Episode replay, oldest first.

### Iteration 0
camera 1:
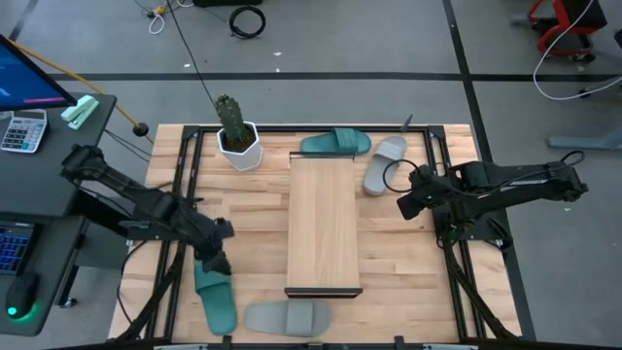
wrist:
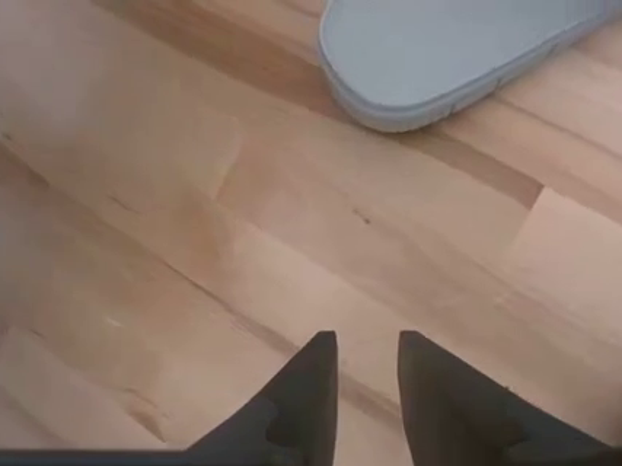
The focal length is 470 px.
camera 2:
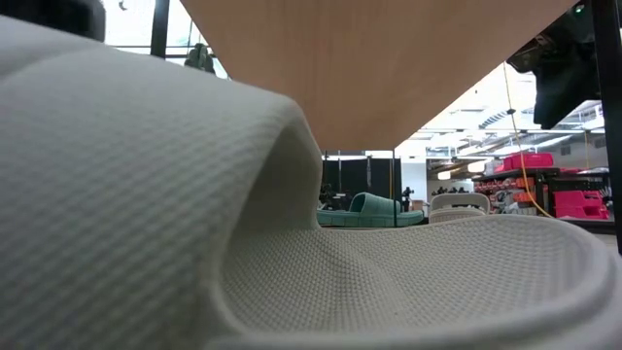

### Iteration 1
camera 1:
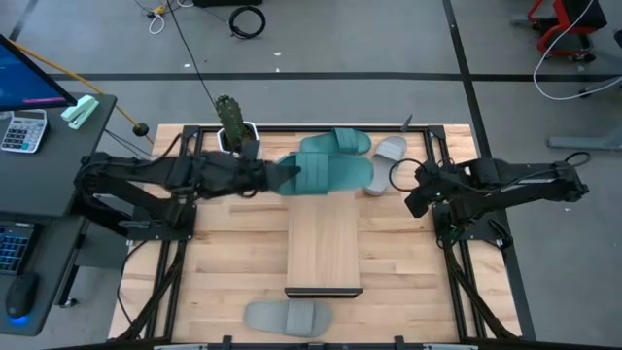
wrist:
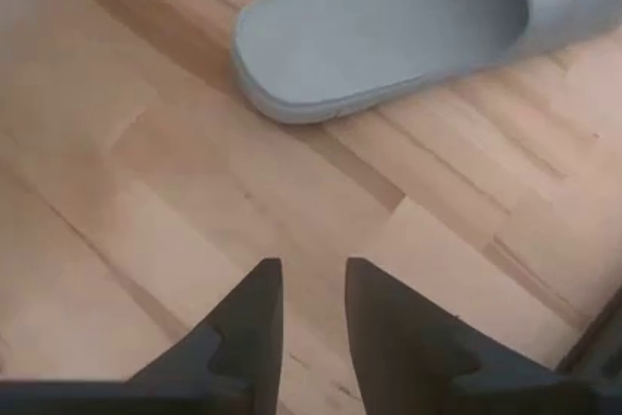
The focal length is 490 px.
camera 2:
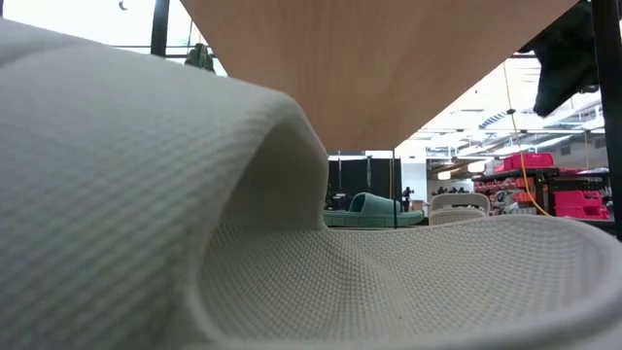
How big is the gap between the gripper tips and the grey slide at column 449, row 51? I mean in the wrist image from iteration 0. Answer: 16.1 cm.
